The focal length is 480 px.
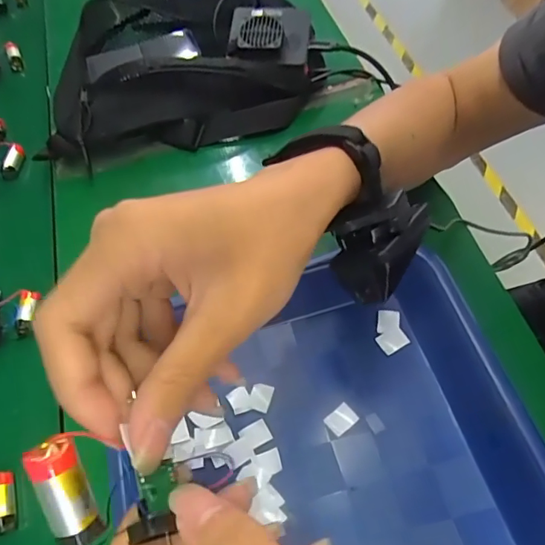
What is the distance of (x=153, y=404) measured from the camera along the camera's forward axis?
162mm

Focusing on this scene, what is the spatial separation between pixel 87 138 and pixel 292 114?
0.655ft

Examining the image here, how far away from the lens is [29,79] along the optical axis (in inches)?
23.32

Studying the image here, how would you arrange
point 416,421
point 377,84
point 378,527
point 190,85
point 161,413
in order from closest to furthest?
point 161,413 < point 378,527 < point 416,421 < point 190,85 < point 377,84

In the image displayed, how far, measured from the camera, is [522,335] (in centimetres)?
42.3

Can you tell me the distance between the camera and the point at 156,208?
0.537ft

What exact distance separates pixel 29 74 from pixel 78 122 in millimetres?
210

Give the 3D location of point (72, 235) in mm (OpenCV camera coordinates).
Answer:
(-219, -40, 510)

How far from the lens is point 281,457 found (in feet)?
1.032

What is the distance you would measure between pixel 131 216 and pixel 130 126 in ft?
1.121

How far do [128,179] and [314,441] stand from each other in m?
0.327

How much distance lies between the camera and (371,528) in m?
0.291

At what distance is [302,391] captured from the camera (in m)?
0.339

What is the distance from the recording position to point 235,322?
175mm

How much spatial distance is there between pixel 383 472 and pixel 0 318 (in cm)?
32.0

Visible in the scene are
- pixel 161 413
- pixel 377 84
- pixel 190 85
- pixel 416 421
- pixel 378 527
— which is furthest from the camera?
pixel 377 84

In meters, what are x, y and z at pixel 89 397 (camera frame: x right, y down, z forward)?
(-0.062, 0.042, 0.157)

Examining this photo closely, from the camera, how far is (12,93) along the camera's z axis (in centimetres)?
59.5

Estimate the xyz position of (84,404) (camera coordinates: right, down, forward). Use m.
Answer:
(-0.063, 0.044, 0.156)

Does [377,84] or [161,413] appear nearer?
[161,413]

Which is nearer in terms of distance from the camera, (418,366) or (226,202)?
(226,202)

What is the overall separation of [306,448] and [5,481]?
0.208m

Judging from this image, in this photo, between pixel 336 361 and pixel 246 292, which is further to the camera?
pixel 336 361
